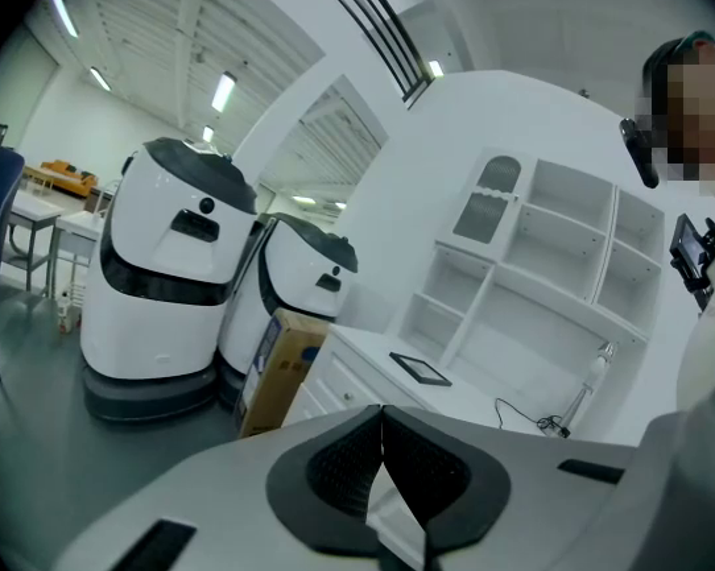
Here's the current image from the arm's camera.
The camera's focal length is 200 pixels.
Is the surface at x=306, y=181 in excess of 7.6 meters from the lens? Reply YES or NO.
NO
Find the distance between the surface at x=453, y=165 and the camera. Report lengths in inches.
It's 48.6 inches away.
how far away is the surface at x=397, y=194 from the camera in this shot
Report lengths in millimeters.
The camera is 1460 millimeters from the surface at x=397, y=194.
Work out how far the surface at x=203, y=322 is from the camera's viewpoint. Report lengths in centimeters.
Maybe 70.6 centimeters.
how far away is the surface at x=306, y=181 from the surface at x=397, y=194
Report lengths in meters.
My estimate is 3.966 meters.
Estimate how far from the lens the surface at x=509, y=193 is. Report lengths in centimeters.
71.5 centimeters or so.
